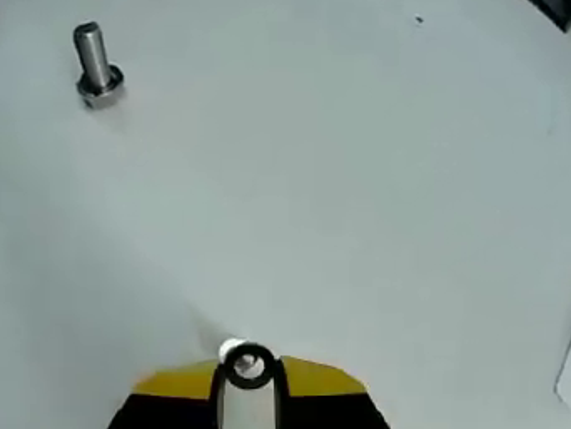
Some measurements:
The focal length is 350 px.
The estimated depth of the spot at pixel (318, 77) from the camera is 287 mm.
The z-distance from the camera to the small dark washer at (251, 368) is 124 mm.
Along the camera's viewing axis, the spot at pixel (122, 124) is 229 mm out.
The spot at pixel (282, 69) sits 283 mm from the camera.
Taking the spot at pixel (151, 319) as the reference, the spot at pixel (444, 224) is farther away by 70 mm.
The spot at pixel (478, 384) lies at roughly 204 mm from the camera.
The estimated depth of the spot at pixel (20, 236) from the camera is 179 mm.
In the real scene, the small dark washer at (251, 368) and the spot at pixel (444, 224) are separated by 191 mm, point to point.
